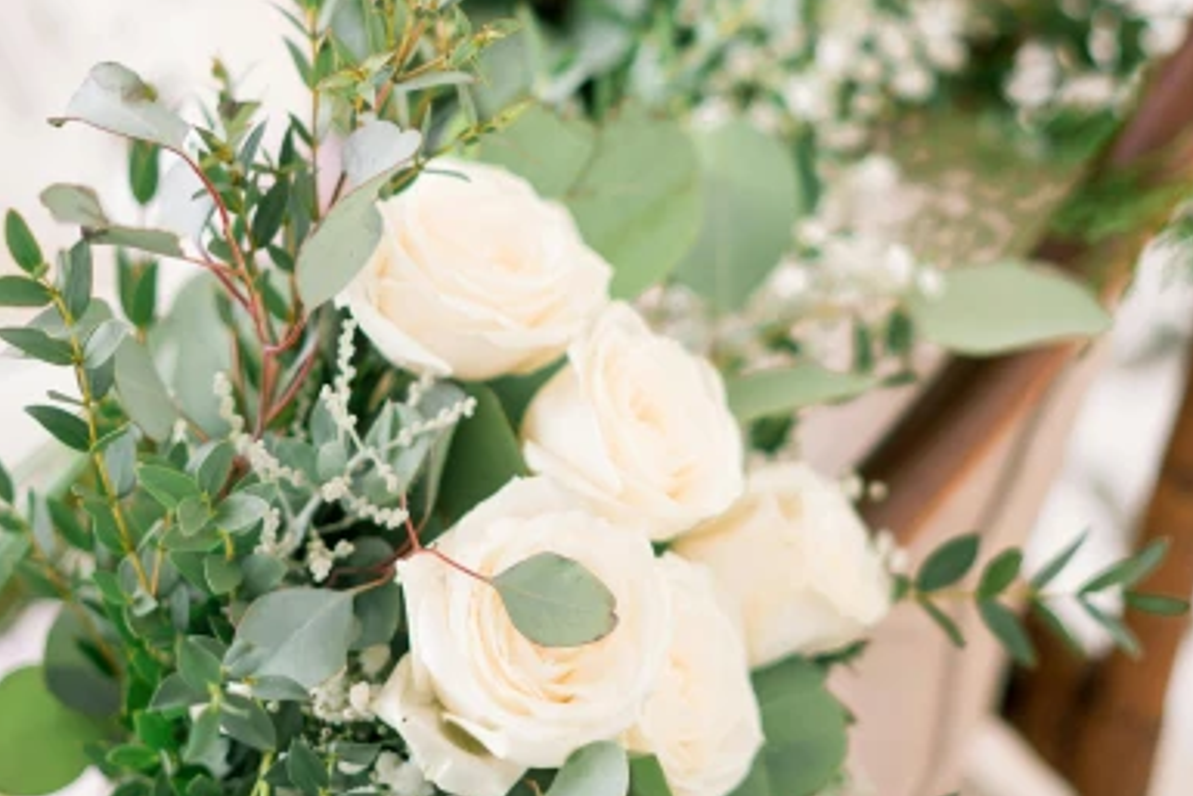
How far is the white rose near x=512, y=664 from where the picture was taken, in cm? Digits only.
59.9
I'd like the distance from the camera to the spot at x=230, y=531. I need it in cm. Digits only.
60.2
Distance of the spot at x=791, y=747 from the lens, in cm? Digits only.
67.0
